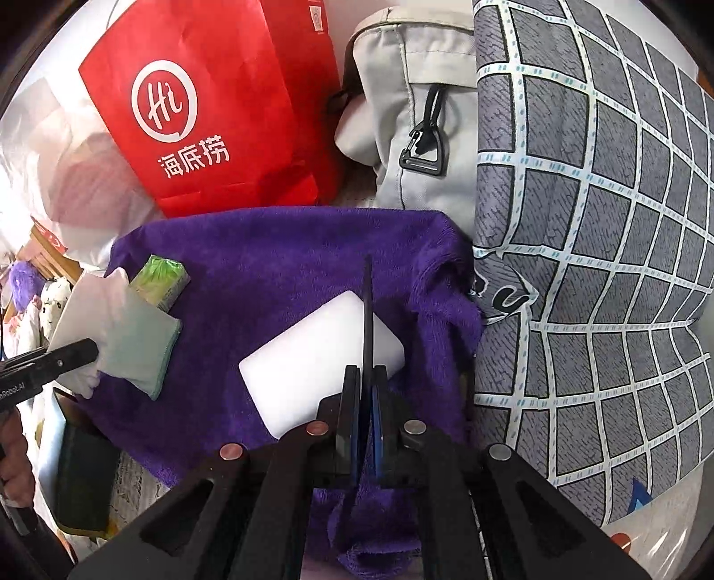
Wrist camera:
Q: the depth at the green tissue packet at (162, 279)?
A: approx. 0.19 m
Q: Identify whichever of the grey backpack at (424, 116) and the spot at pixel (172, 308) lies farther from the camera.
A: the spot at pixel (172, 308)
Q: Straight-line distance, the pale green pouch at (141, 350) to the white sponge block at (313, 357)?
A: approx. 0.15 m
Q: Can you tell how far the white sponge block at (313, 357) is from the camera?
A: approx. 0.13 m
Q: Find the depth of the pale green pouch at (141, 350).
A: approx. 0.16 m
